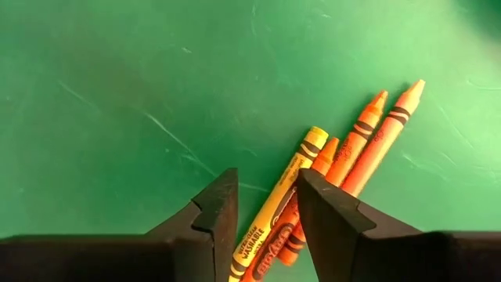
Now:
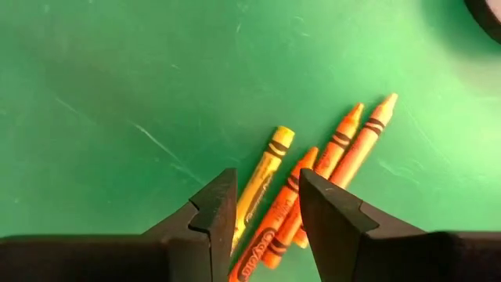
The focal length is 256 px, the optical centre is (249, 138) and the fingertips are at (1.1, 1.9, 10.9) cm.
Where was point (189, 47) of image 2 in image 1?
[201, 31]
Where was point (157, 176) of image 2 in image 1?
[168, 168]
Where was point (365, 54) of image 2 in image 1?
[389, 38]
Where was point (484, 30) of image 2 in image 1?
out of view
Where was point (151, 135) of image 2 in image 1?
[162, 125]
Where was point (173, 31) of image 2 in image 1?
[185, 14]
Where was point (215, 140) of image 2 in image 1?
[229, 129]
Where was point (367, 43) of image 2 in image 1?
[392, 26]
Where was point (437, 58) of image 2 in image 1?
[468, 41]
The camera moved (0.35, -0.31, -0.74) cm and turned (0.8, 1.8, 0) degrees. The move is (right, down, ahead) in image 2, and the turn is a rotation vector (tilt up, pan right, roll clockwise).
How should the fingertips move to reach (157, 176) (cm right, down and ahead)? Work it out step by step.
In image 1: (168, 168)
Lens distortion: small
Without the rotation = (168, 168) rotated by (-0.8, -1.8, 0) degrees = (159, 172)
Shift in y = 172 - 176 = -4 px, too small to triangulate
Depth: about 11.6 cm
Right of the camera = (x - centre x) * depth / focal length = (157 - 249) * 11.6 / 256 = -4.2 cm
Down from the camera = (y - centre y) * depth / focal length = (176 - 138) * 11.6 / 256 = 1.7 cm
From the fingertips = (right, down, depth) - fingertips = (-4.2, 1.7, 11.6) - (1.1, 1.9, 10.9) = (-5.3, -0.2, 0.7) cm
Is that point where the fingertips would close? no
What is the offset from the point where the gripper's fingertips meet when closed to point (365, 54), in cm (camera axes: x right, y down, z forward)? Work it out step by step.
In image 1: (389, 38)
Lens distortion: small
Without the rotation = (389, 38) rotated by (-0.8, -1.8, 0) degrees = (378, 44)
Shift in x = 378 - 365 = 13 px
Pixels from centre = 378 - 249 = 129 px
Depth = (focal length * move right - pixels from centre * move ahead) / shift = (256 * 0.35 - 129 * (-0.74)) / 13 = (89.6 - (-95.46)) / 13 = 185.06 / 13 = 14.2 cm
Right of the camera = (x - centre x) * depth / focal length = (365 - 249) * 14.2 / 256 = 6.4 cm
Down from the camera = (y - centre y) * depth / focal length = (54 - 138) * 14.2 / 256 = -4.7 cm
From the fingertips = (right, down, depth) - fingertips = (6.4, -4.7, 14.2) - (1.1, 1.9, 10.9) = (5.3, -6.6, 3.3) cm
Is that point where the fingertips would close? no
